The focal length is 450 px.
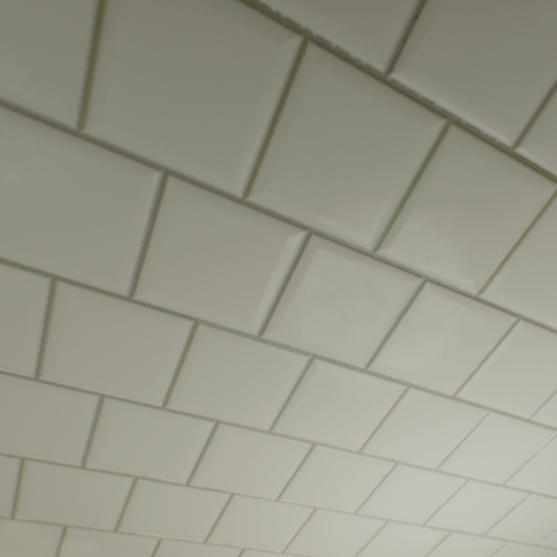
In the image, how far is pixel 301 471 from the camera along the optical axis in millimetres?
1109

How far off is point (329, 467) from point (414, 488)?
284mm

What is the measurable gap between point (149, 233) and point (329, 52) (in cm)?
39

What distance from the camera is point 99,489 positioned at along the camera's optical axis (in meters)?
1.09

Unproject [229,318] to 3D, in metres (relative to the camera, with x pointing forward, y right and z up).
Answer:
(0.87, -0.09, -0.08)

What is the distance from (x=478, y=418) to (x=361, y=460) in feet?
1.05

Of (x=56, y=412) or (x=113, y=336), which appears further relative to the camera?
(x=56, y=412)

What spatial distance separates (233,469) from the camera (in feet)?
3.57

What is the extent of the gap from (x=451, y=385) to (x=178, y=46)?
0.84m

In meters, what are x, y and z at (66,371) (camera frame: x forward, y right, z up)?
(0.91, -0.42, -0.19)

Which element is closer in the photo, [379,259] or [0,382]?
[379,259]

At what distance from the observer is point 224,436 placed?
1.03m

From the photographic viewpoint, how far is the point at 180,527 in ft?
3.90

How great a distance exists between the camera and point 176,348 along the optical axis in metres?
0.90

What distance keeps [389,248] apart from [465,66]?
0.30 m

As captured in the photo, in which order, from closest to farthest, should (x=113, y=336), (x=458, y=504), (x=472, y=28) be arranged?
1. (x=472, y=28)
2. (x=113, y=336)
3. (x=458, y=504)

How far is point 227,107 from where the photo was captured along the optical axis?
704 millimetres

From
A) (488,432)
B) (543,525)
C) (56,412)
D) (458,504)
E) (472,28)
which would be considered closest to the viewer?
(472,28)

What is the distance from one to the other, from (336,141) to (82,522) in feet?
3.74

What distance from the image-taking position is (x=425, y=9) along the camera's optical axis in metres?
0.66

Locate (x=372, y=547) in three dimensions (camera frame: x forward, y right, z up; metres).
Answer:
(1.32, 0.31, -0.88)

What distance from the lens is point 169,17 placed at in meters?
0.65

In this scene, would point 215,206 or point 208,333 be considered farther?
point 208,333
